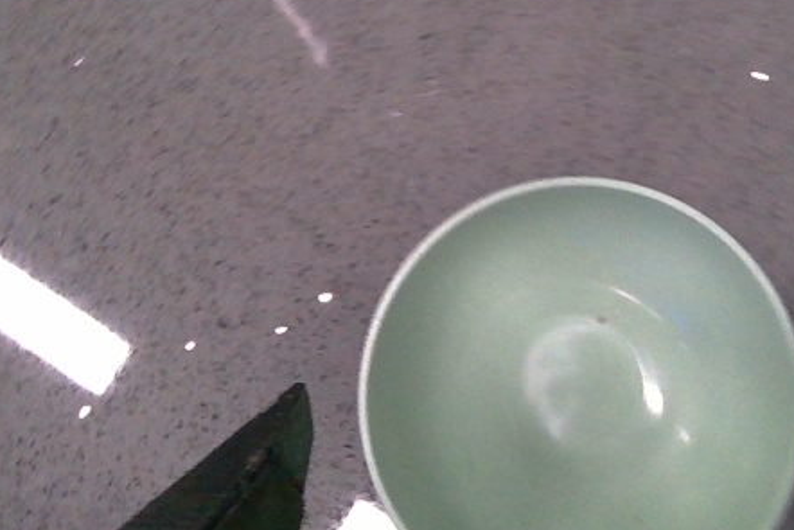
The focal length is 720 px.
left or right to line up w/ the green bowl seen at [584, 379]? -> Right.
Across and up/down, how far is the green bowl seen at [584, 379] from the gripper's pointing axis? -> Right 21 millimetres, down 99 millimetres.
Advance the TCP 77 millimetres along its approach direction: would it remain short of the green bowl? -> Yes.
